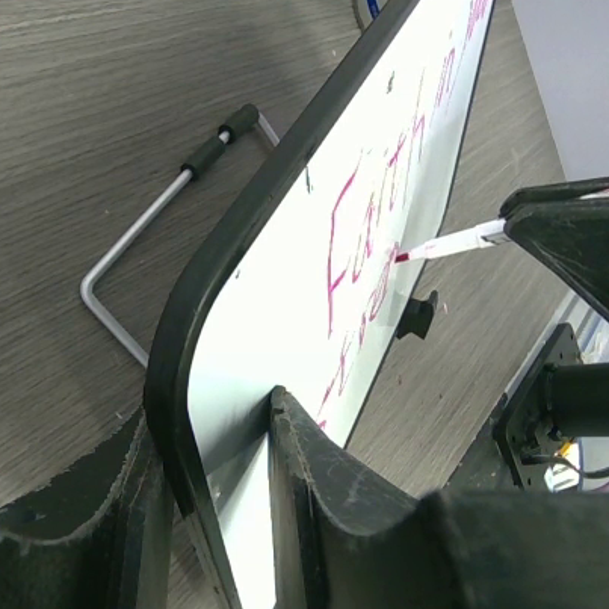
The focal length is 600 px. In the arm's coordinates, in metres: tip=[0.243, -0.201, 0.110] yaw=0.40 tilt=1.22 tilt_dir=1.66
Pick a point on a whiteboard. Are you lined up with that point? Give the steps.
Whiteboard: at (293, 293)
Spot straight below the gripper: (52, 425)
Gap right in the image: about 0.002 m
Gap up in the image: about 0.023 m
Image right, in the arm's axes = (cos(yaw), sin(yaw)) = (cos(0.40), sin(0.40)) = (0.921, 0.389)
Image up, in the arm's axes = (-sin(yaw), cos(yaw)) = (-0.389, 0.921)
Move = gap right * image right + gap up * image up = 0.002 * (0.921, 0.389) + 0.023 * (-0.389, 0.921) = (-0.007, 0.022) m
Goal = tip + move = (0.243, -0.201) + (-0.007, 0.022) = (0.236, -0.179) m
Distance to move = sqrt((-0.007)^2 + 0.022^2) = 0.023 m
Lined up (within 0.02 m)? 0.023 >= 0.02, so no
